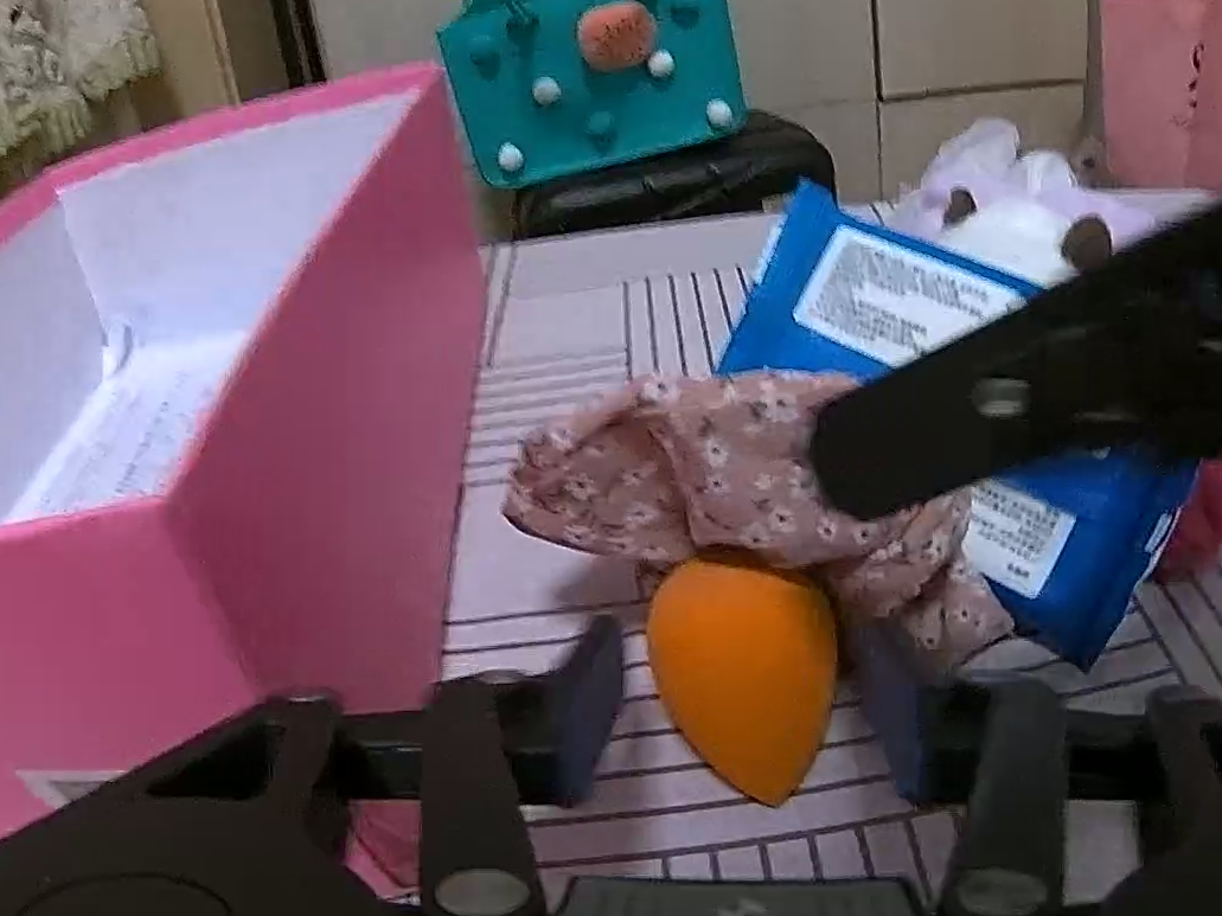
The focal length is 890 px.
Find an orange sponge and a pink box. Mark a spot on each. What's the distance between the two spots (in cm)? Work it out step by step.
Orange sponge: pixel (742, 684), depth: about 16.7 cm
Pink box: pixel (133, 459), depth: about 29.7 cm
Gap across the image: about 24.7 cm
Depth gap = 29.7 - 16.7 = 13.0 cm
Distance = sqrt(gap across the image^2 + depth gap^2) = sqrt(24.7^2 + 13.0^2) = 27.9 cm
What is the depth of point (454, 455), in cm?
27.2
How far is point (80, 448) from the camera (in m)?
0.306
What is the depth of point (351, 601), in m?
0.159
